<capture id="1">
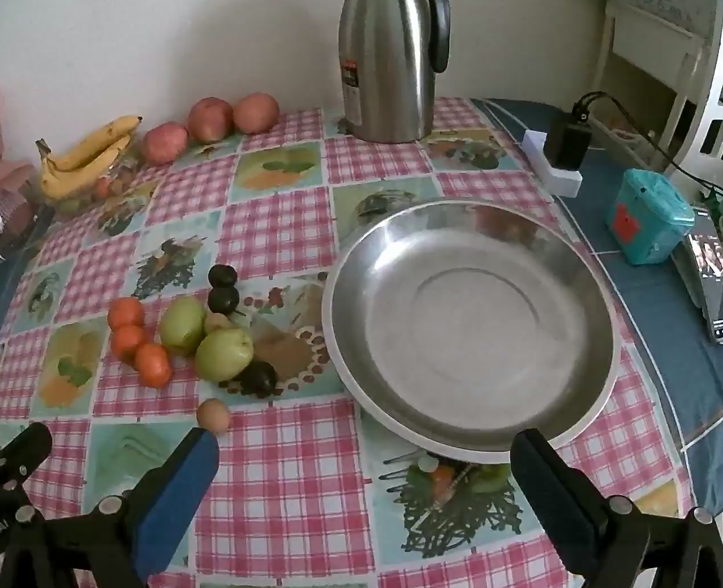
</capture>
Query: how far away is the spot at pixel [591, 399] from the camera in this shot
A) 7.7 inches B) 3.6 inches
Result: A
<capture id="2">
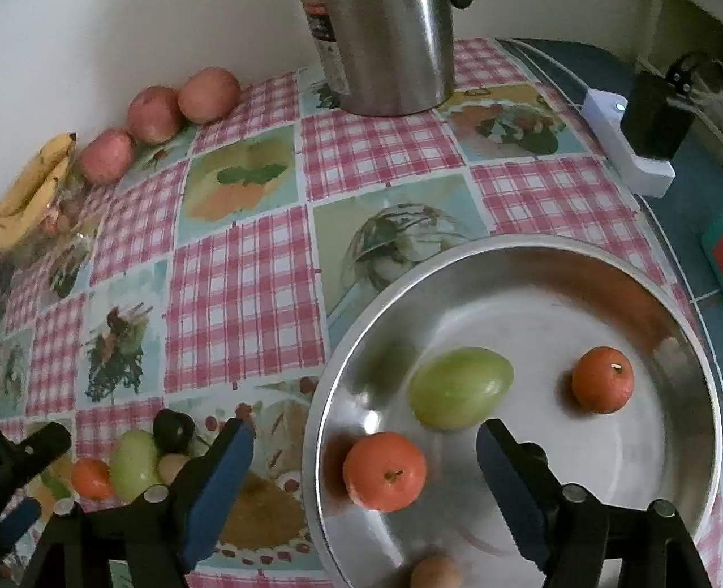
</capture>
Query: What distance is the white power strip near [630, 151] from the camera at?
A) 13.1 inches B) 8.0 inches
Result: B
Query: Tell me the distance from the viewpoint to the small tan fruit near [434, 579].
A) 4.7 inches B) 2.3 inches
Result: A
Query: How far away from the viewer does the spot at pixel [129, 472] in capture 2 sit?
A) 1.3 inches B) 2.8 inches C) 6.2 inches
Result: C
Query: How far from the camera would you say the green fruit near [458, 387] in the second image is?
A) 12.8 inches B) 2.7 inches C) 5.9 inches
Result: C
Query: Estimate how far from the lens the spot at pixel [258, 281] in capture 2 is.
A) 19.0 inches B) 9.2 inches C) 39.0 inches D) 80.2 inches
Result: B
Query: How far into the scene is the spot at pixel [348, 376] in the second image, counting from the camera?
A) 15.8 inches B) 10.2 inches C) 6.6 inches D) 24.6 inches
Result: C
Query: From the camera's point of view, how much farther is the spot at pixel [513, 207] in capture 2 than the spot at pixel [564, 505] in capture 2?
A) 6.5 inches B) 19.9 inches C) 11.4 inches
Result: A
